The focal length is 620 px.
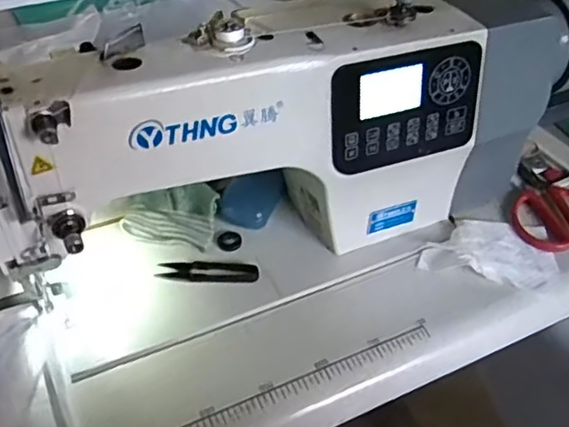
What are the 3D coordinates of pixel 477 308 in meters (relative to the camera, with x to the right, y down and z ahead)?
(0.189, 0.093, 0.605)

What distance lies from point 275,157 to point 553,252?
1.059 feet

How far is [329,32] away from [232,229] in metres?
0.240

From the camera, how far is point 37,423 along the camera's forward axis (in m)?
0.498

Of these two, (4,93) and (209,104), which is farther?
(209,104)

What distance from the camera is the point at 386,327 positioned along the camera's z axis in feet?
1.935

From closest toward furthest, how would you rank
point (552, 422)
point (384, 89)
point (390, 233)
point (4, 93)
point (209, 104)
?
1. point (4, 93)
2. point (209, 104)
3. point (384, 89)
4. point (390, 233)
5. point (552, 422)

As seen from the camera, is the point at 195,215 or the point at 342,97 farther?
the point at 195,215

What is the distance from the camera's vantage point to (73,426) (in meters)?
0.489

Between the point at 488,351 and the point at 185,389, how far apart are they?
0.906 ft

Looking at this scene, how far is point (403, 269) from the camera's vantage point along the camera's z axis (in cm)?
63.0

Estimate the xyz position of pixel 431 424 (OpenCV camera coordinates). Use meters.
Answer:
(0.283, 0.403, 1.201)

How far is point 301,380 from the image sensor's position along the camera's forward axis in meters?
0.529

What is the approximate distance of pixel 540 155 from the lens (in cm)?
77.5

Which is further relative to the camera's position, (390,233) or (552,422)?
(552,422)

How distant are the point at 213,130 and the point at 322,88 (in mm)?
95

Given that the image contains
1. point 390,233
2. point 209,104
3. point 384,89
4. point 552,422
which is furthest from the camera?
point 552,422

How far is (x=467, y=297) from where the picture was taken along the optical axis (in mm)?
609

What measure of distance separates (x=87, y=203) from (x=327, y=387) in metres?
0.247

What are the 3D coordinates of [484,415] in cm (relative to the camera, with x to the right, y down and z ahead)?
(36.0, 36.1, 112.1)

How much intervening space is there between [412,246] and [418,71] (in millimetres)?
203

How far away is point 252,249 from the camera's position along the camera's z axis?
2.129ft

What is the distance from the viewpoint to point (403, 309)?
23.81 inches
